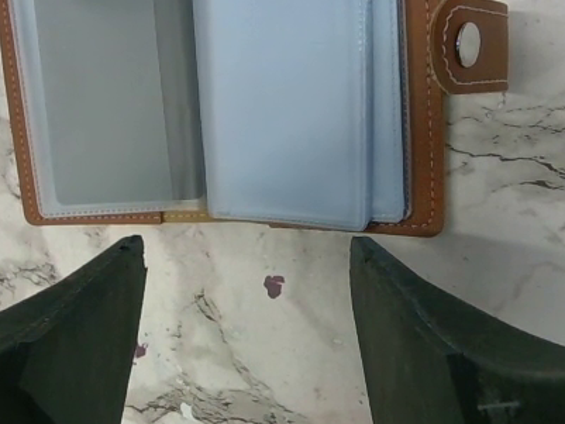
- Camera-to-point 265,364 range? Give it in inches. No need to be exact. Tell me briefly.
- 8 inches from the camera.
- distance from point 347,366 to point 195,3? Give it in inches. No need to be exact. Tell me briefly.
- My estimate is 5 inches.
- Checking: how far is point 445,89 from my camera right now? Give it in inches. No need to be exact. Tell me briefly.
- Maybe 5 inches.
